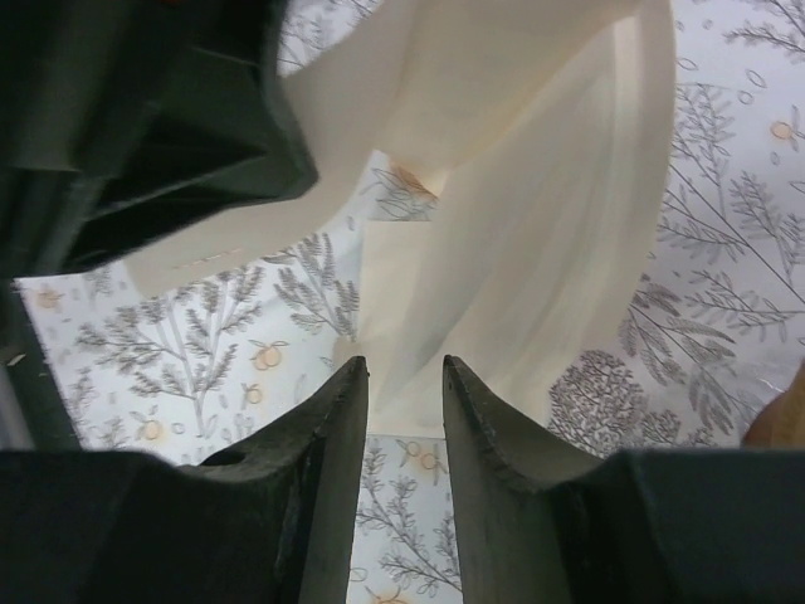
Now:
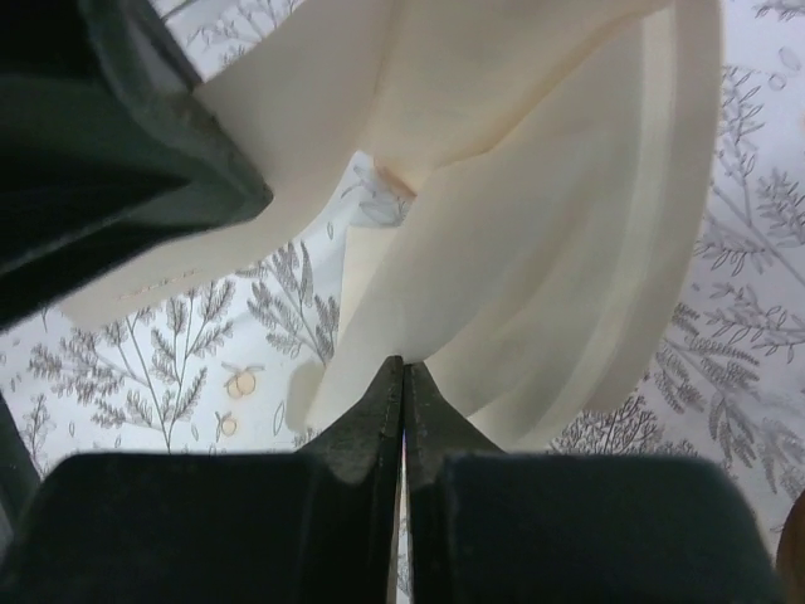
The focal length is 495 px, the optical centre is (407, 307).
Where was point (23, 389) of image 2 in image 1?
[70, 362]
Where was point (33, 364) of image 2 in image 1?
[80, 339]
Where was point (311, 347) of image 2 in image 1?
[331, 325]
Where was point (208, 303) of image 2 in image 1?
[240, 286]
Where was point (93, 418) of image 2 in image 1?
[132, 388]
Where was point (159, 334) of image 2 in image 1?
[194, 313]
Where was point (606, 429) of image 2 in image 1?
[598, 400]
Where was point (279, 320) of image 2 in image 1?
[304, 301]
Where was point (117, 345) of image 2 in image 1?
[156, 323]
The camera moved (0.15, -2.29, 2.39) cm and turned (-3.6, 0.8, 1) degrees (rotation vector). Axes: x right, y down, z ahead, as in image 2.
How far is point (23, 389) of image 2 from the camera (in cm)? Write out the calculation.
Match in image 1: (70, 362)
Lens distortion: small
Without the rotation = (70, 362) rotated by (3.6, -0.8, -1) degrees = (62, 337)
Parallax in y = 337 − 389 = -52 px
Pixels from centre = 337 − 307 = 30 px
Depth = (focal length × move down − pixels from centre × move ahead) ÷ parallax = (495 × (-2.29) − 30 × 2.39) ÷ (-52) = (-1133.55 − 71.7) ÷ (-52) = -1205.25 ÷ (-52) = 23.2 cm
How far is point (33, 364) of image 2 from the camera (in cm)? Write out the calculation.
Match in image 1: (80, 339)
Lens distortion: small
Without the rotation = (80, 339) rotated by (3.6, -0.8, -1) degrees = (71, 314)
Parallax in y = 314 − 364 = -50 px
Pixels from centre = 314 − 307 = 7 px
Depth = (focal length × move down − pixels from centre × move ahead) ÷ parallax = (495 × (-2.29) − 7 × 2.39) ÷ (-50) = (-1133.55 − 16.73) ÷ (-50) = -1150.28 ÷ (-50) = 23.0 cm
